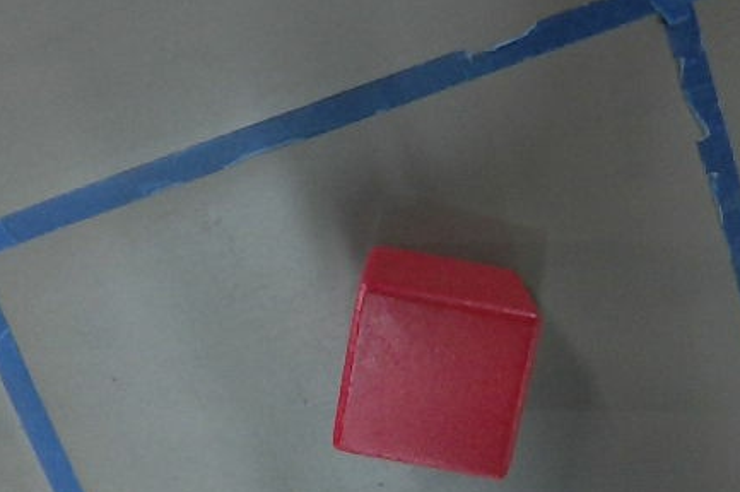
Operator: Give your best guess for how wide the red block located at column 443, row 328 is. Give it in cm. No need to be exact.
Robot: 5 cm
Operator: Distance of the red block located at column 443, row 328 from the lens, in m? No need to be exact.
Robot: 0.21 m
